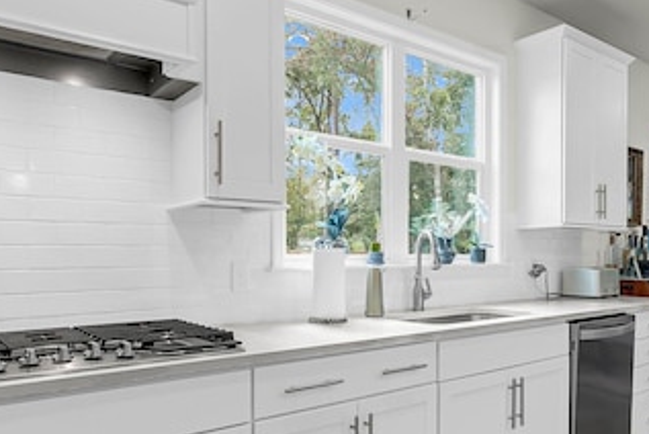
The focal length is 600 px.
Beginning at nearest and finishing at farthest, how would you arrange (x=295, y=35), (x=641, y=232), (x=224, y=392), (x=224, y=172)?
1. (x=224, y=392)
2. (x=224, y=172)
3. (x=295, y=35)
4. (x=641, y=232)

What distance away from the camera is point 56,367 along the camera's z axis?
1.46m

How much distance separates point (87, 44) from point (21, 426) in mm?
1074

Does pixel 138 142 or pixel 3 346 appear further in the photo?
pixel 138 142

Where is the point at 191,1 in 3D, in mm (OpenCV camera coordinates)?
(-411, -672, 1985)

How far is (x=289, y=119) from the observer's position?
279 cm

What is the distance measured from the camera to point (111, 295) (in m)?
2.16

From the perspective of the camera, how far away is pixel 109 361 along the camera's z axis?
1.55 metres

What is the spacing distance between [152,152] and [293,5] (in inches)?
39.5

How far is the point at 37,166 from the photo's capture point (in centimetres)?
208

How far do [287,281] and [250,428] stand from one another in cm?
95

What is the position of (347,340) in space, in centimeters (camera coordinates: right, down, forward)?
(8, 41, 195)

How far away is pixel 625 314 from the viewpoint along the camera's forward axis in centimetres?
313

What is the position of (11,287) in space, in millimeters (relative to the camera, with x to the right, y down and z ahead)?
(-995, 234, 1978)

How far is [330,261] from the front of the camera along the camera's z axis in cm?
242

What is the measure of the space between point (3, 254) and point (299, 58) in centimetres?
154

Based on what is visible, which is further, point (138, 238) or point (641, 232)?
point (641, 232)

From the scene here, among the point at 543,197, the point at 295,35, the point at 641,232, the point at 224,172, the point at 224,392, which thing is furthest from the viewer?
the point at 641,232

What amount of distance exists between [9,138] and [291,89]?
1.22 metres

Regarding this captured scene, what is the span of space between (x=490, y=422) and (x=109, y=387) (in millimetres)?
1595

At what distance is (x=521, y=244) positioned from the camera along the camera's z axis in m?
3.70

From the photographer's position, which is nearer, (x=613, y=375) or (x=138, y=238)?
(x=138, y=238)

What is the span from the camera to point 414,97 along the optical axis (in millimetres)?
3341
